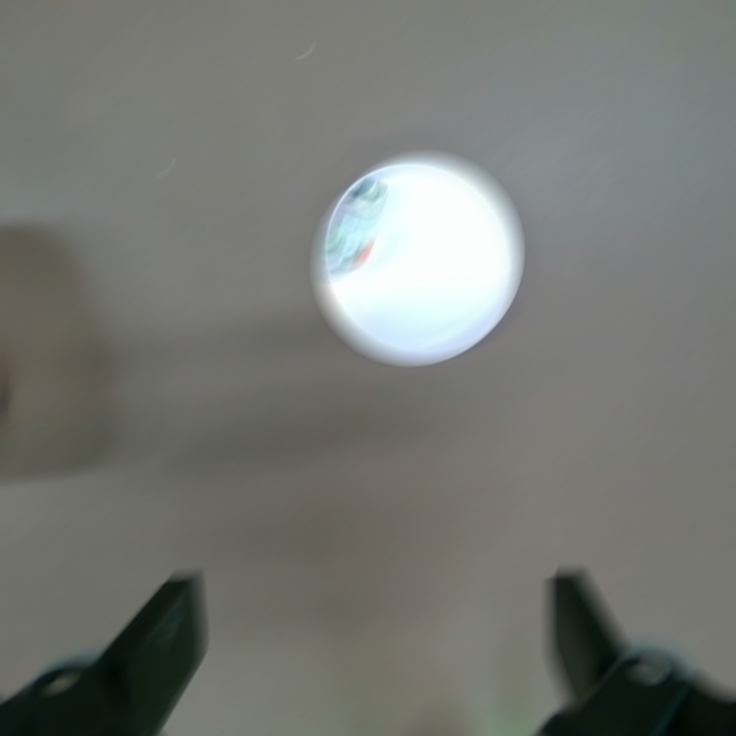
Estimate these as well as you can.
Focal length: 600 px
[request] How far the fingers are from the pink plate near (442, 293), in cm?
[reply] About 42.7 centimeters.
